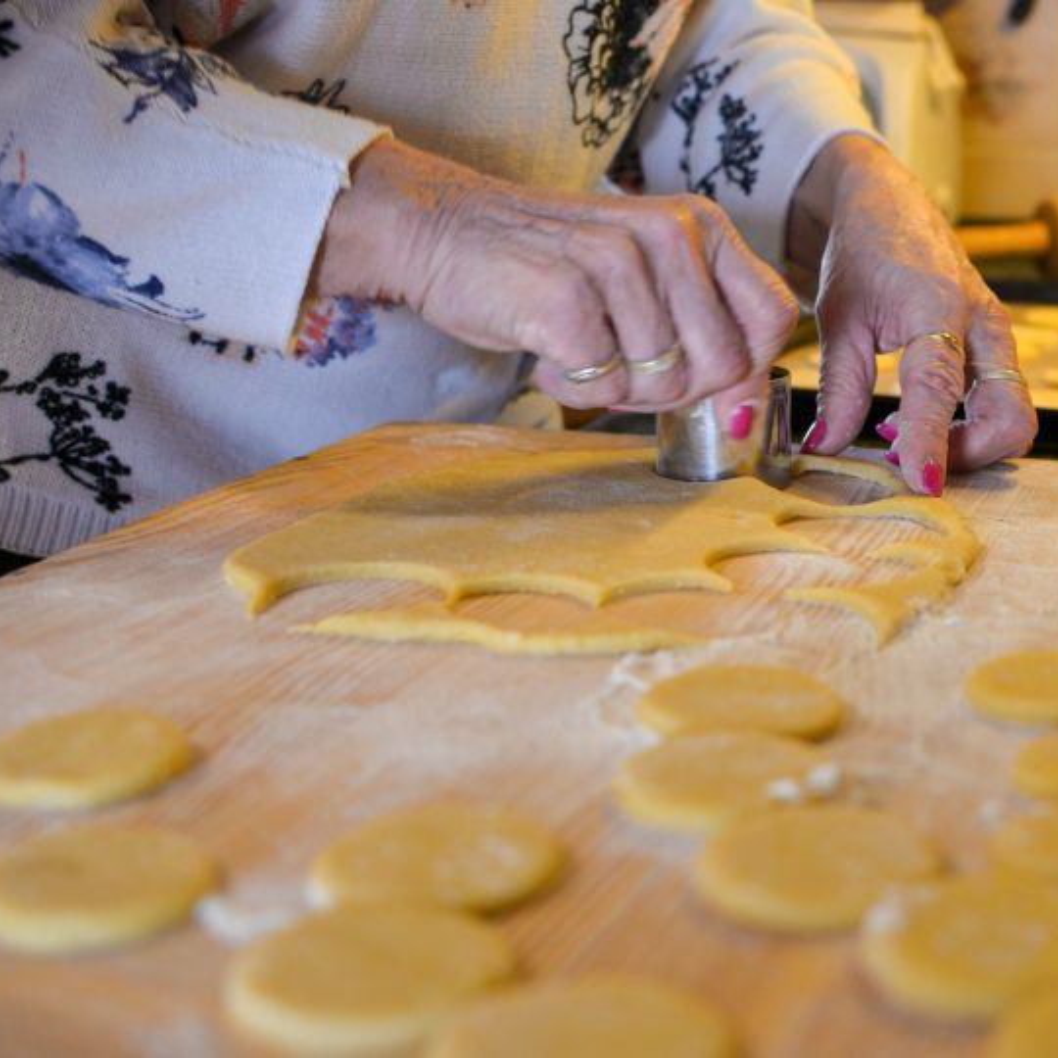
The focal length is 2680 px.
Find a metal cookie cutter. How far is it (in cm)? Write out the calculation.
Pixel: (721, 449)
Edges: (659, 455), (788, 428)
Apparent size = √((788 - 659)² + (455 - 428)²) = 132 px
Physical size ≈ 5.3 cm
Distance = focal length · physical size / apparent size = 2680 · 5.3 / 132 = 107.6 cm
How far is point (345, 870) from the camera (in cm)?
75.9
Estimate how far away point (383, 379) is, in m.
1.150
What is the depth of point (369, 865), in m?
0.761
